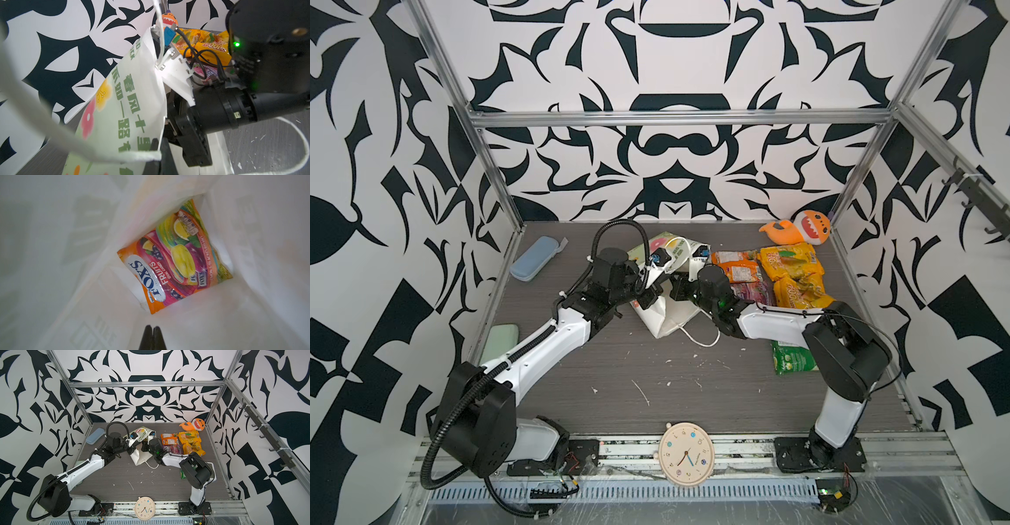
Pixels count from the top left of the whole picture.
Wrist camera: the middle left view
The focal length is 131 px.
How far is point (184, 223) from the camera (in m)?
0.194
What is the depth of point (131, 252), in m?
0.229
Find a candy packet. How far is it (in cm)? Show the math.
Location: (175, 259)
Opposite edges: (136, 277), (208, 240)
Size in pixels = sqrt((208 - 136)^2 + (277 - 240)^2) = 81 px
True size ≈ 13.5 cm
Depth = focal length * true size / size in pixels = 131 * 13.5 / 81 = 21.8 cm
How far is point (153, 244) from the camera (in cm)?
20.4
